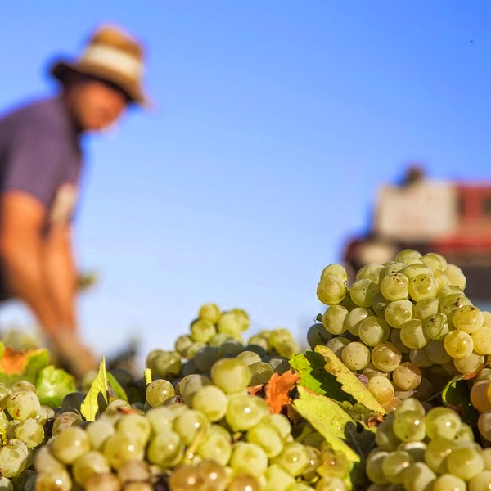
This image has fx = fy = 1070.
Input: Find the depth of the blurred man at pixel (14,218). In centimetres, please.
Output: Approximately 308.9cm.
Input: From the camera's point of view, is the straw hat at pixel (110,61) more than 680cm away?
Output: No
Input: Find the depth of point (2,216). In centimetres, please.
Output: Close to 308.8cm.
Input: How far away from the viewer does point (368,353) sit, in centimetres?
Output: 154.0cm, roughly.
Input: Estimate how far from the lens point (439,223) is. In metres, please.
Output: Looks like 4.240m.
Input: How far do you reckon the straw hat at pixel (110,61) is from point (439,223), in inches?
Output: Roughly 60.3in in a straight line.
